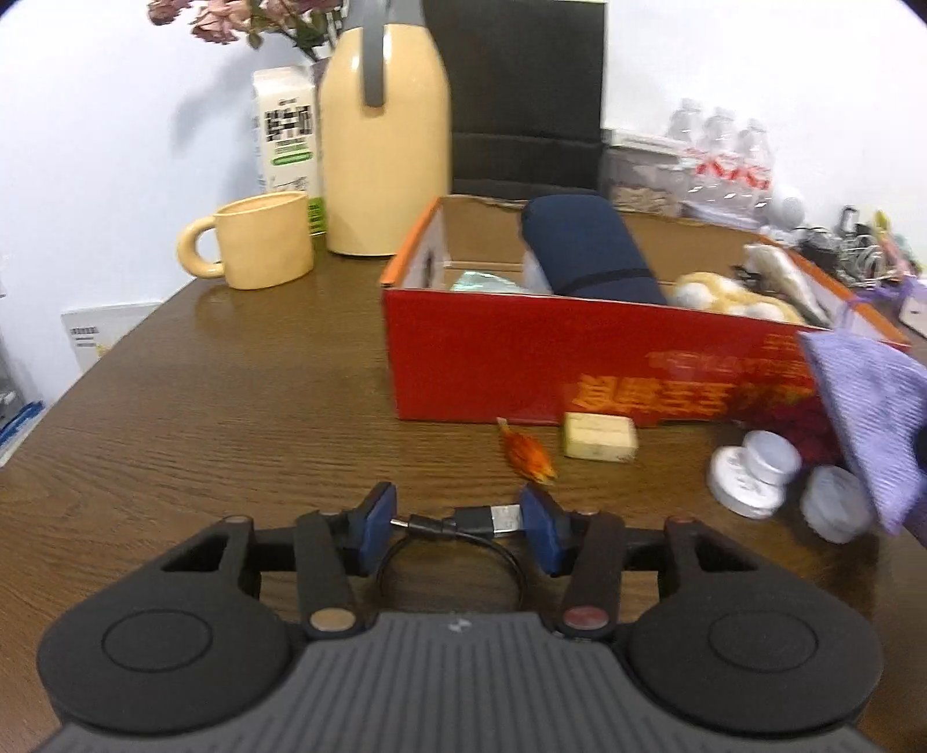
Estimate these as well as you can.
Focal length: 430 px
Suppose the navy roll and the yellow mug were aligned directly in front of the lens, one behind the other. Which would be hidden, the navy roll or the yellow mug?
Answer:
the yellow mug
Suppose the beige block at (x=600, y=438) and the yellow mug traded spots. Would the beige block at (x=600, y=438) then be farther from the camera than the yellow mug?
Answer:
yes
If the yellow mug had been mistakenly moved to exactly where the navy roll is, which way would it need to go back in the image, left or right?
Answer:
left
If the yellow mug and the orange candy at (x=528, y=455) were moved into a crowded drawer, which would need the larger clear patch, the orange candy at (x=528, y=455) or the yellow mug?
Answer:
the yellow mug
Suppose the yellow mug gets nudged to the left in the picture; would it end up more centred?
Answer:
no
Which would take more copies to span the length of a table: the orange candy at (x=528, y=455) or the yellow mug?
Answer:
the orange candy
